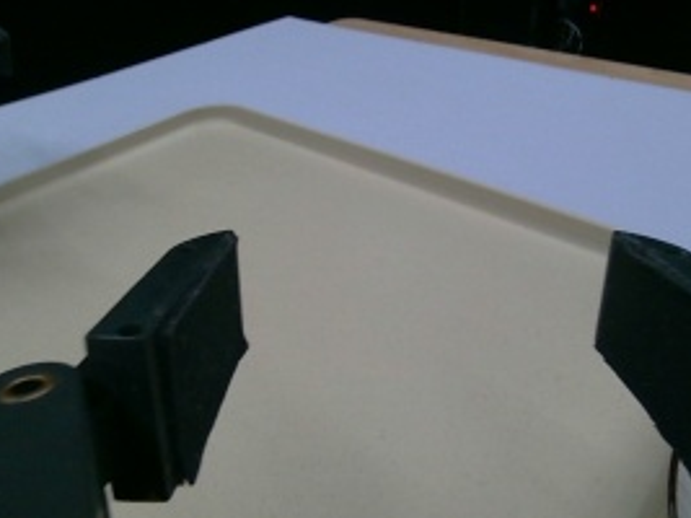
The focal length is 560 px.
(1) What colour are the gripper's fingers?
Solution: Black
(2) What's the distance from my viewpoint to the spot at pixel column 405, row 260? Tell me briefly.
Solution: Looks like 27 centimeters.
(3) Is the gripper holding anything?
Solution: No, nothing
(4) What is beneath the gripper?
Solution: An empty beige tray with a raised rim lies beneath the gripper, on a pale surface.
